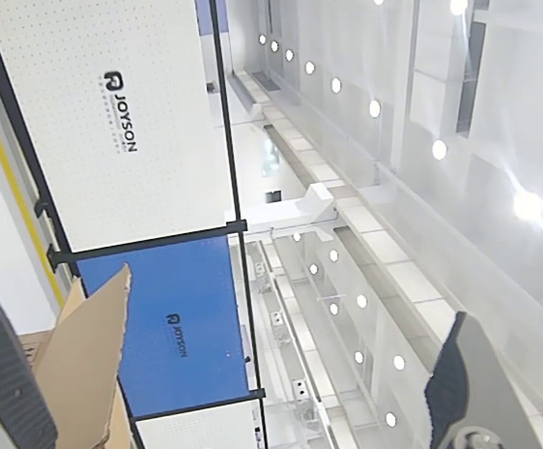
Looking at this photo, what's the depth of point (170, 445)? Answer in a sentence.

Point (170, 445) sits about 3.63m away.

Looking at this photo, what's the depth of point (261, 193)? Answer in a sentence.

Point (261, 193) sits about 8.90m away.

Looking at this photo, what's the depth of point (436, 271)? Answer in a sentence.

Point (436, 271) sits about 7.25m away.

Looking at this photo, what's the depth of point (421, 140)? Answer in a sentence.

Point (421, 140) sits about 7.21m away.

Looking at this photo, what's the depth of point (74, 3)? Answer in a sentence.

Point (74, 3) sits about 2.17m away.

